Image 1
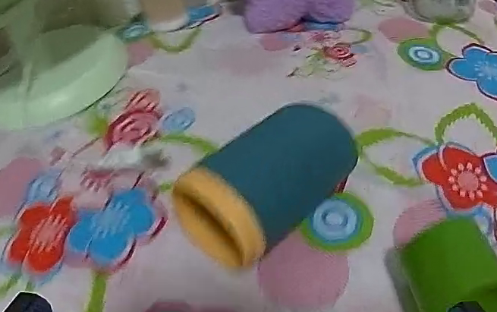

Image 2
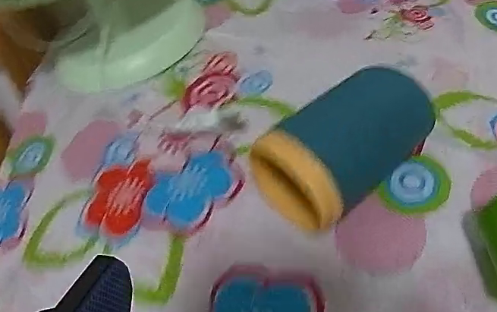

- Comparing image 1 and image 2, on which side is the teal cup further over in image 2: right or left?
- Right
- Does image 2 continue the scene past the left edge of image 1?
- Yes
